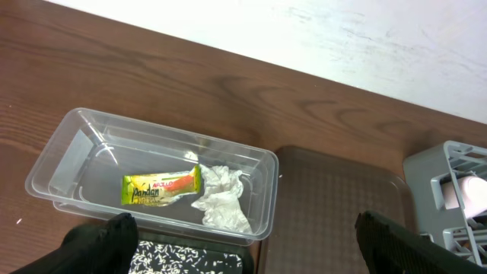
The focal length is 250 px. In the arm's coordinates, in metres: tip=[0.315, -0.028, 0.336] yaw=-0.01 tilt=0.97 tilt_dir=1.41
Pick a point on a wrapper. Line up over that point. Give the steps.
Wrapper: pixel (161, 189)
Where the gripper would land: (196, 259)
Offset right in the picture ≈ -0.070 m
Offset up in the picture ≈ 0.106 m
Picture right, in the arm's axes = (cos(yaw), sin(yaw)) = (cos(-0.01), sin(-0.01)) = (1.000, -0.010)
Picture up, in the arm's axes = (-sin(yaw), cos(yaw)) = (0.010, 1.000)
Move = offset right × picture right + offset up × picture up = -0.070 × (1.000, -0.010) + 0.106 × (0.010, 1.000) = (-0.069, 0.107) m
Goal = tip + move = (0.315, -0.028) + (-0.069, 0.107) = (0.246, 0.079) m
Length of the move = √((-0.069)² + 0.107²) = 0.127 m
Lined up before the move (within 0.02 m)? 0.127 ≥ 0.02, so no
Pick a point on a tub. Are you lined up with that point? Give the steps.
Tub: pixel (58, 155)
Where the gripper would land: (196, 259)
Offset right in the picture ≈ -0.210 m
Offset up in the picture ≈ 0.124 m
Picture right, in the arm's axes = (cos(yaw), sin(yaw)) = (cos(-0.01), sin(-0.01)) = (1.000, -0.010)
Picture up, in the arm's axes = (-sin(yaw), cos(yaw)) = (0.010, 1.000)
Move = offset right × picture right + offset up × picture up = -0.210 × (1.000, -0.010) + 0.124 × (0.010, 1.000) = (-0.209, 0.126) m
Goal = tip + move = (0.315, -0.028) + (-0.209, 0.126) = (0.106, 0.098) m
Length of the move = √((-0.209)² + 0.126²) = 0.244 m
Lined up (within 0.02 m)? 0.244 ≥ 0.02, so no
